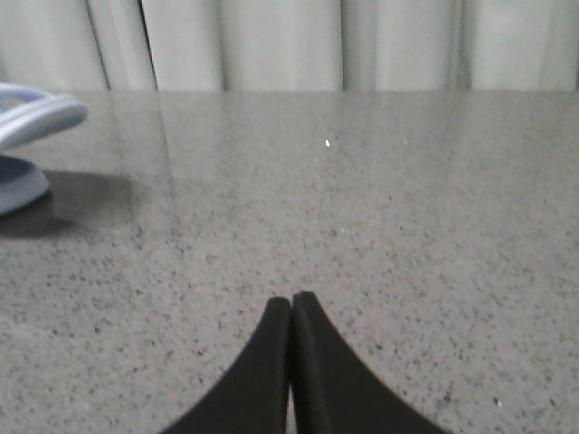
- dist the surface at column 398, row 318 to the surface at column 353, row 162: 0.191 metres
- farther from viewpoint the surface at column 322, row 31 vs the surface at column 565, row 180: the surface at column 322, row 31
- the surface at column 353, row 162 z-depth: 0.380 metres
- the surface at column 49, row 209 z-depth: 0.322 metres
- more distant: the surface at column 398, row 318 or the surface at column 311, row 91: the surface at column 311, row 91
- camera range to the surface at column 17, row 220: 0.310 metres
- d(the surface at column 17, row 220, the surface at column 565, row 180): 0.398 metres
